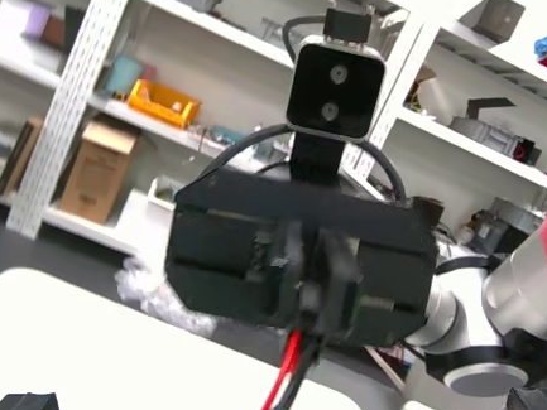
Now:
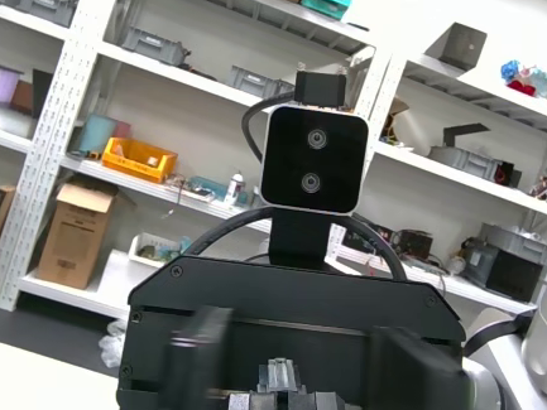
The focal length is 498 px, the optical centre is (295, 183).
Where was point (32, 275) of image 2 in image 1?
[55, 207]
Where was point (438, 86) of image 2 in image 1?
[468, 56]
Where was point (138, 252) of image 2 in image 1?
[156, 194]
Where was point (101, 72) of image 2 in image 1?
[131, 13]
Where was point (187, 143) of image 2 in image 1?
[211, 91]
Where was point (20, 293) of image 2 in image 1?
[43, 223]
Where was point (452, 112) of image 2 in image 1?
[479, 84]
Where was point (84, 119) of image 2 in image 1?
[112, 59]
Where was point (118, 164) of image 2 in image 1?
[143, 107]
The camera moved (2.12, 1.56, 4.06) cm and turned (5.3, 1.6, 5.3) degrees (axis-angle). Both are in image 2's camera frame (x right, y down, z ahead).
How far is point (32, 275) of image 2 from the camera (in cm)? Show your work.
In image 1: (55, 207)
Lens distortion: small
Corrected for the turn = (55, 207) rotated by (-5.3, -1.6, -5.3) degrees = (40, 278)
Disparity in x = 40 - 32 = 8 px, too small to triangulate
Depth by eye ≈ 235.9 cm
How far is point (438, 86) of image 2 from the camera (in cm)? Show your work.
In image 1: (468, 56)
Lens distortion: small
Corrected for the turn = (468, 56) rotated by (-5.3, -1.6, -5.3) degrees = (439, 91)
Disparity in y = 91 - 86 = 5 px, too small to triangulate
Depth by eye ≈ 290.8 cm
